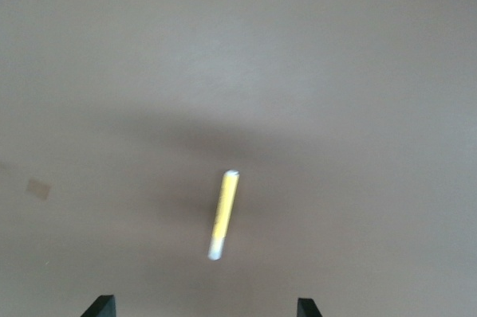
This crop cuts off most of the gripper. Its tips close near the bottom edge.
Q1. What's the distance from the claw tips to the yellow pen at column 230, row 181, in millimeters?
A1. 268

